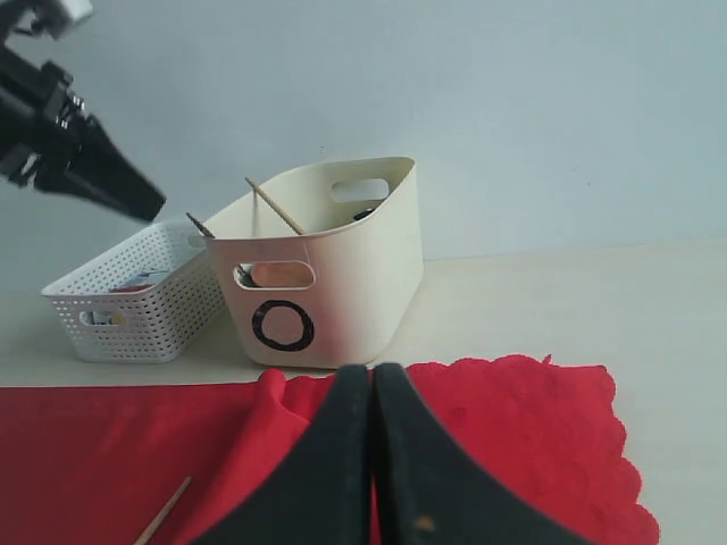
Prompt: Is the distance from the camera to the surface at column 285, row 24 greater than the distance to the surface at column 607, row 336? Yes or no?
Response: Yes.

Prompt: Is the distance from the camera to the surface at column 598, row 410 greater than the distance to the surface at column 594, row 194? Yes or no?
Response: No.

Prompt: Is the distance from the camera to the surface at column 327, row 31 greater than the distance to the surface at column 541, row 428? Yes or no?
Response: Yes.

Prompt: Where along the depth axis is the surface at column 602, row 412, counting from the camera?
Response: 39.0 cm.

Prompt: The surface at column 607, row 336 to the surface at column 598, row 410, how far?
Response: 11.7 cm.

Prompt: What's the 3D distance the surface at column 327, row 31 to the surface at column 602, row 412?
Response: 46.7 cm.

